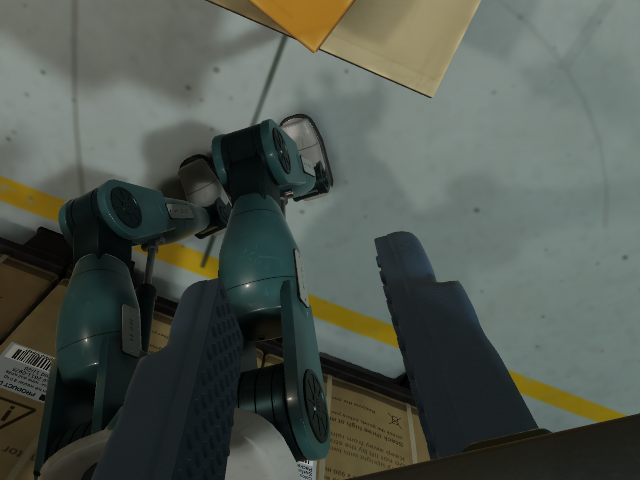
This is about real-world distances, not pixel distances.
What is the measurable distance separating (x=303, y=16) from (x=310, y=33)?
0.011 meters

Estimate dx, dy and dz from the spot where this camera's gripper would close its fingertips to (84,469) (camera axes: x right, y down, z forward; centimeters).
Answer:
(-25.0, 23.4, 48.4)

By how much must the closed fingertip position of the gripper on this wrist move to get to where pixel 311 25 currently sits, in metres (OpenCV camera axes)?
(-0.002, -0.143, 0.205)

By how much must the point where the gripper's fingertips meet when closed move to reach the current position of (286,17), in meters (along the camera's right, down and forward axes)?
(-0.017, -0.147, 0.204)

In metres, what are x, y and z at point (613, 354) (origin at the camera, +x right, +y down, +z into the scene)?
(0.782, 0.305, 1.574)

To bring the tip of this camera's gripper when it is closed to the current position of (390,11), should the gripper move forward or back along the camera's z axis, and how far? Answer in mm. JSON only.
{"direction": "forward", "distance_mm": 345}

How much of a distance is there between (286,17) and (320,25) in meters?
0.021

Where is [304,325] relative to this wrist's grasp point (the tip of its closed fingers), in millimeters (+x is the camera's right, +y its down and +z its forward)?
(-16, 95, 596)

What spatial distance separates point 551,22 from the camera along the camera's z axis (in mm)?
1231

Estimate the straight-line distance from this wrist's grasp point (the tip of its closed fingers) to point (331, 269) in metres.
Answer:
1.367

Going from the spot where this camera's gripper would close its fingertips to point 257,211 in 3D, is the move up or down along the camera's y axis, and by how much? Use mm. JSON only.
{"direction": "up", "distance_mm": 52}

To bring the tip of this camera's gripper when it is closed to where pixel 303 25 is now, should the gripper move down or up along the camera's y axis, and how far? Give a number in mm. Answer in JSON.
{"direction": "up", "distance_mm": 143}

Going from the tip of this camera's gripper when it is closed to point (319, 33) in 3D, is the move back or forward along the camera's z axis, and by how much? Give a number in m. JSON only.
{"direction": "forward", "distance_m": 0.207}

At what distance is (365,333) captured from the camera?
5.236 ft

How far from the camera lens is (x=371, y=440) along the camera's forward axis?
133.6 cm

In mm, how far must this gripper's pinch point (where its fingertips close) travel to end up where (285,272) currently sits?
602

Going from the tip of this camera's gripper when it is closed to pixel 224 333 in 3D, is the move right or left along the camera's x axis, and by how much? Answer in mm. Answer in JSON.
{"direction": "left", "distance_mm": 19}

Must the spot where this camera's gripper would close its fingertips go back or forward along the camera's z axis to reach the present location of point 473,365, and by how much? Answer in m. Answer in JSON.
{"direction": "back", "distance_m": 0.059}

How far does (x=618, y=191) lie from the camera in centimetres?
137.9
